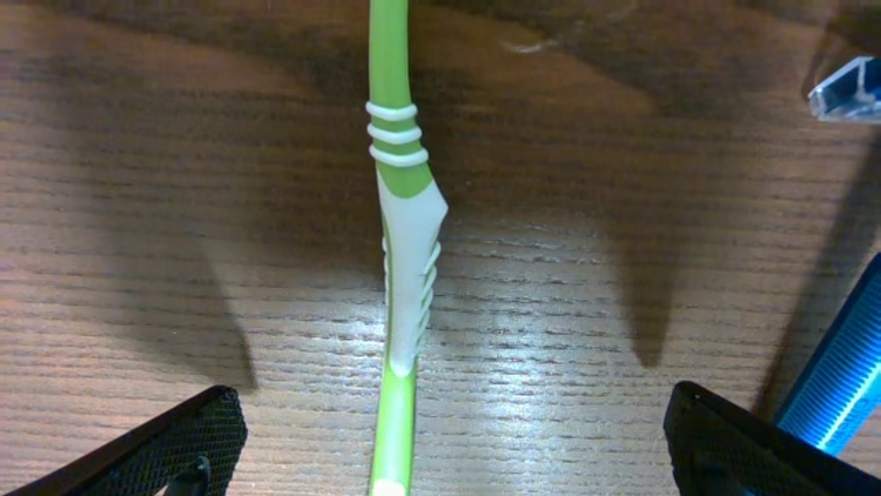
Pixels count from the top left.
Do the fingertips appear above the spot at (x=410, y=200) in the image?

no

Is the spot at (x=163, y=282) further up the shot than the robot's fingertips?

yes

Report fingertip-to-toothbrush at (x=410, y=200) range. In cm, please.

4.7 cm

